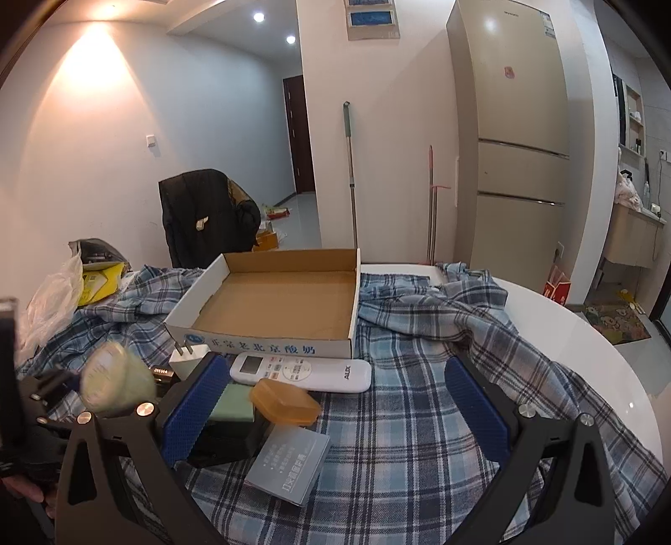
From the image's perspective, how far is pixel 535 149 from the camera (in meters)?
0.788

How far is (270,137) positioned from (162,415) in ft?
13.133

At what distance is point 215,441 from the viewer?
0.156 m

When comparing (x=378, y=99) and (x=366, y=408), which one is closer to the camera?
(x=366, y=408)

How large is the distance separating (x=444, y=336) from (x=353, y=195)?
4.786 feet

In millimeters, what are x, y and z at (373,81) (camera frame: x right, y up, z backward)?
(233, 1200, -1203)

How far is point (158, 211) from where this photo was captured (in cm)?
168.3

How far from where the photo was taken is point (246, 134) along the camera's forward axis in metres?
2.761

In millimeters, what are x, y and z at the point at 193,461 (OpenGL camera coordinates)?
(-120, -154, -153)

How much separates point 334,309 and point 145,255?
1.946 meters

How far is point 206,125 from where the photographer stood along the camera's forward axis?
6.689 ft

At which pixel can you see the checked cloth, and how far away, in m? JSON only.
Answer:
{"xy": [420, 419], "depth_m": 0.194}

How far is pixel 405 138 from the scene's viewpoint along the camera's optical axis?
4.421 feet

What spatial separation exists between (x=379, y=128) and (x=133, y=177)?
1776mm

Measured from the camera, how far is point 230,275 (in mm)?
433

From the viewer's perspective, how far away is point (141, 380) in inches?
5.63

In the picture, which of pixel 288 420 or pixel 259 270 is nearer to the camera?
pixel 288 420

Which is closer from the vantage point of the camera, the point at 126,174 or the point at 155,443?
the point at 155,443
